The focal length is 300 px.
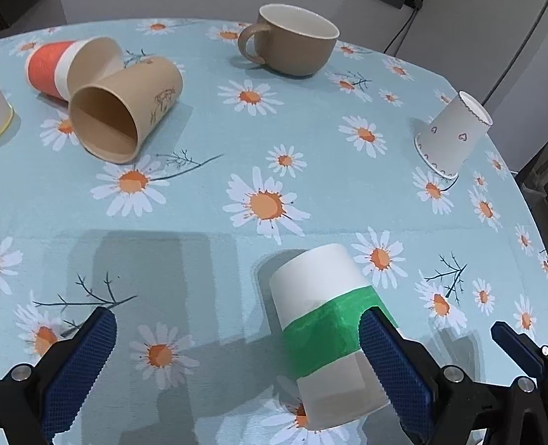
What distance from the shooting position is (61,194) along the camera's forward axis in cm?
18.8

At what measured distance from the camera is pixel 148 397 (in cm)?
14.3

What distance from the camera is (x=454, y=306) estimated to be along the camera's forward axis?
0.237 metres

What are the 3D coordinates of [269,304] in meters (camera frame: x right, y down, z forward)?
(-0.002, 0.054, 0.194)

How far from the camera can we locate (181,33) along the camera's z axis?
1.128 ft

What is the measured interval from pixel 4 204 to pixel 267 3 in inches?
37.20

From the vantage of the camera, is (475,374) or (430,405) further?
(475,374)

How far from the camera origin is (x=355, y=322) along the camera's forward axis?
138 mm

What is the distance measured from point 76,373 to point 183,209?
15.3cm

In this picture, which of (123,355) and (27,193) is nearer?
(123,355)

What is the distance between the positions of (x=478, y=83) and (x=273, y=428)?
95.4cm

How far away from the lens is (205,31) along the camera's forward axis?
36.0 cm

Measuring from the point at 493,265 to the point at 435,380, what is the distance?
0.982ft

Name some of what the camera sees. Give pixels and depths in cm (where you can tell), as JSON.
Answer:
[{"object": "brown paper cup", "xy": [126, 121]}, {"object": "green band", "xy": [328, 332]}, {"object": "orange-banded cup", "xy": [70, 67], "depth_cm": 17.9}, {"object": "heart-patterned cup", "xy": [453, 136], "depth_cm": 29.1}, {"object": "daisy tablecloth", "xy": [187, 209], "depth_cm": 21.2}, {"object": "tan mug", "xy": [293, 40], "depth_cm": 28.3}]

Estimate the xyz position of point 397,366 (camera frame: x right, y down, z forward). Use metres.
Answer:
(0.040, 0.044, 0.082)

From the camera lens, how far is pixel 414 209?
280 millimetres

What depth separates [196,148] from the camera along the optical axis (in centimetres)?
24.3

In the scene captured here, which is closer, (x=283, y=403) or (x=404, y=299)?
(x=283, y=403)
